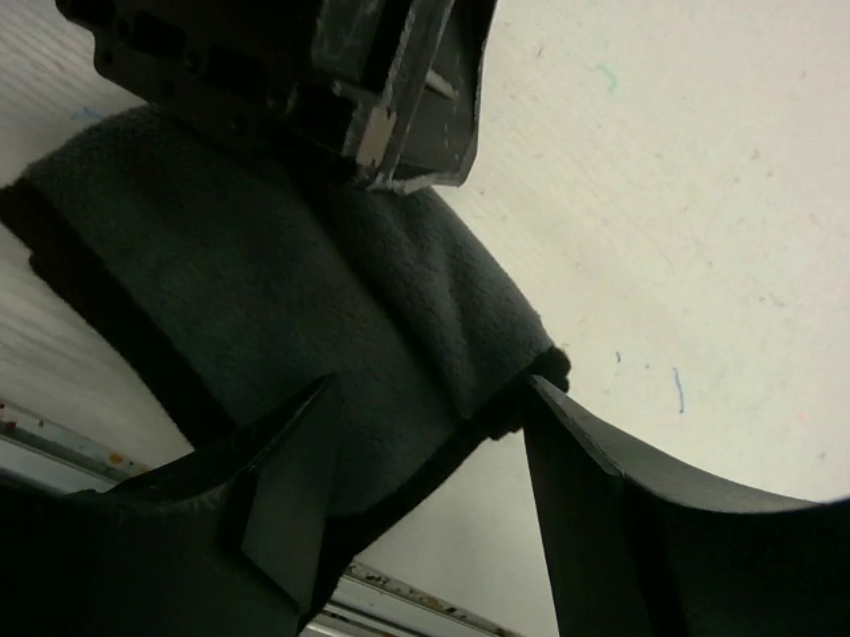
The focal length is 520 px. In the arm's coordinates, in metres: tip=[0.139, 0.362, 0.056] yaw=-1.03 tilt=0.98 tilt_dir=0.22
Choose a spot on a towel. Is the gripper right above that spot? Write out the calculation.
Towel: at (243, 282)
Spot straight below the gripper: (400, 383)
Error right in the image ~ -0.049 m
Error up in the image ~ 0.031 m
Image right, in the arm's axes = (cos(yaw), sin(yaw)) = (cos(-1.03), sin(-1.03)) = (0.515, -0.857)
Image up, in the arm's axes = (-sin(yaw), cos(yaw)) = (0.857, 0.515)
Move = error right * image right + error up * image up = -0.049 * (0.515, -0.857) + 0.031 * (0.857, 0.515) = (0.001, 0.058) m
Goal = tip + move = (0.139, 0.362) + (0.001, 0.058) = (0.140, 0.420) m
Distance to move = sqrt(0.001**2 + 0.058**2) = 0.058 m
Lined up (within 0.02 m)? 0.058 >= 0.02, so no
